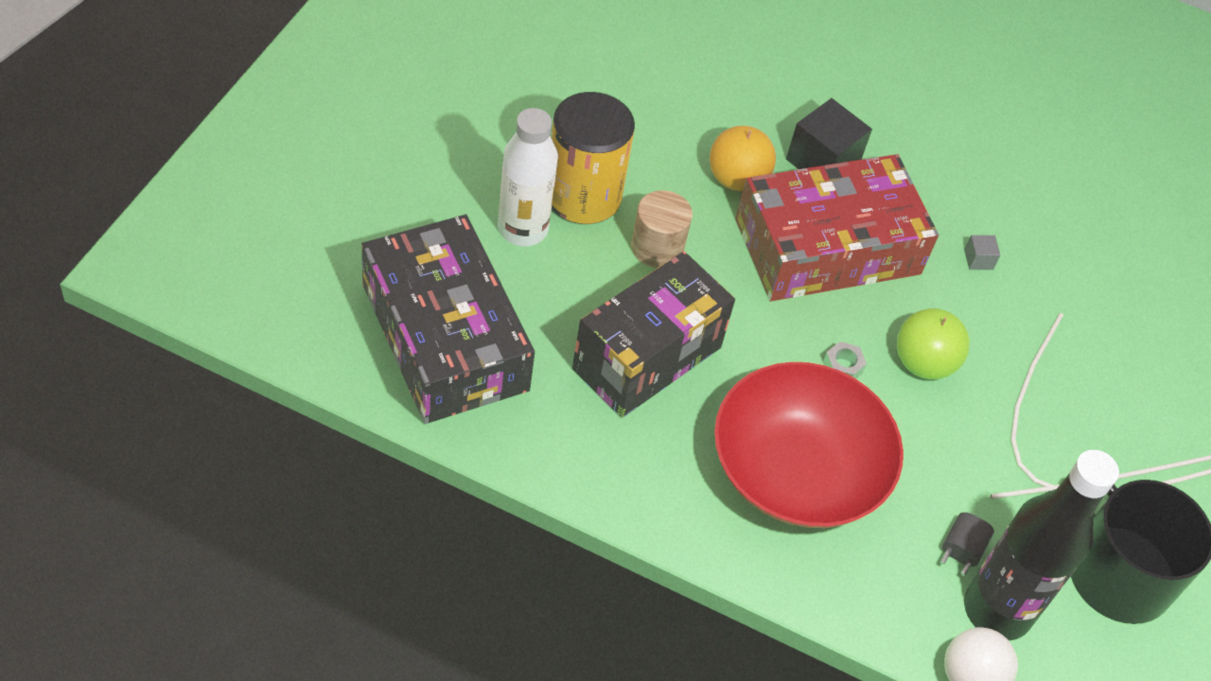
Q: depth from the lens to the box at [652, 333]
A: 4.5 feet
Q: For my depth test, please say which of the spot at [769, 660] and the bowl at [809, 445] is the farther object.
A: the spot at [769, 660]
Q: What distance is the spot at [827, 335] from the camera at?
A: 4.9 feet
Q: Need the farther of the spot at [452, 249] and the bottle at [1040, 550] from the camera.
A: the spot at [452, 249]
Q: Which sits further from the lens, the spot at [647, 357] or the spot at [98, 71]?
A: the spot at [98, 71]
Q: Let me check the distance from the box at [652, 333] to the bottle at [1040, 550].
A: 1.2 feet
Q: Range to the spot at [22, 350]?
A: 7.0 feet
